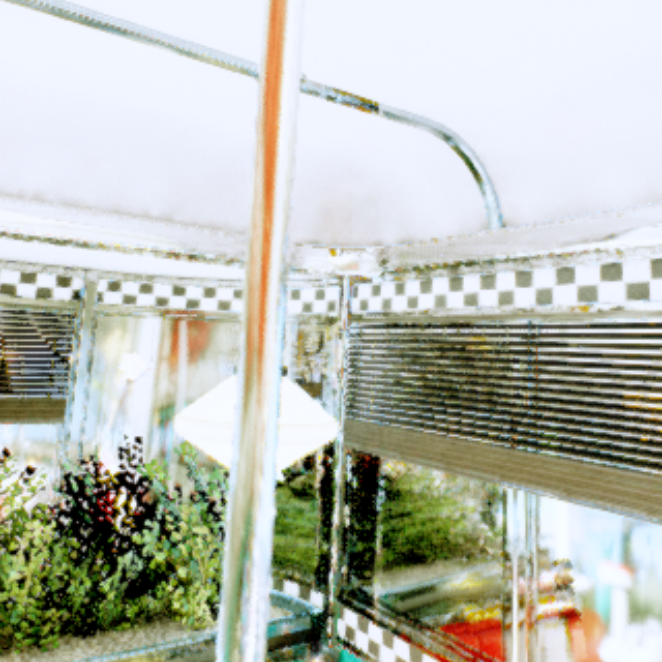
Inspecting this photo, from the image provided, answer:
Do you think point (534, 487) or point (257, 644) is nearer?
point (257, 644)

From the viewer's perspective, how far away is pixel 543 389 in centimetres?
221

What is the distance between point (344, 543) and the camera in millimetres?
3106

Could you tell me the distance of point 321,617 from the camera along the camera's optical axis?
3.14m

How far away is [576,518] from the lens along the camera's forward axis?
2.17m

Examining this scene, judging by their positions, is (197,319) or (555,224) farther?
(197,319)

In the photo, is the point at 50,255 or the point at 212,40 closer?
the point at 212,40

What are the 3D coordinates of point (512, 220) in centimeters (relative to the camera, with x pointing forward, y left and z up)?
(224, -62, 39)

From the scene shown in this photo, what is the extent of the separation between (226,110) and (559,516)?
1.70 metres

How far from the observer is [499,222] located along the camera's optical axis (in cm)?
227

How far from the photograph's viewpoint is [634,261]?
6.47 ft

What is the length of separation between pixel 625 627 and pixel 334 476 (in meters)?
1.38

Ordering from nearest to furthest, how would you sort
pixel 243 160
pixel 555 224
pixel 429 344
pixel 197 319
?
pixel 555 224 < pixel 243 160 < pixel 429 344 < pixel 197 319

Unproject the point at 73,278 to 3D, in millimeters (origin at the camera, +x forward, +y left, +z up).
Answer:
(3365, 1308, 290)

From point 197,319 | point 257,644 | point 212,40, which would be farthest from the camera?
point 197,319

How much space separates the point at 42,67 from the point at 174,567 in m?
2.37

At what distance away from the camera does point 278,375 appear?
2.04 feet

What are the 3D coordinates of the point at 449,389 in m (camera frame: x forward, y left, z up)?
(2.56, -0.45, -0.20)

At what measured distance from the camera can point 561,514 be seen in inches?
87.1

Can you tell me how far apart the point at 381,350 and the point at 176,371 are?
123 cm

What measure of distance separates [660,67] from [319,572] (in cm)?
260

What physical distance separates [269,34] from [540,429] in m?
1.85

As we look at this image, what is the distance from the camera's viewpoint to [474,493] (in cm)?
252
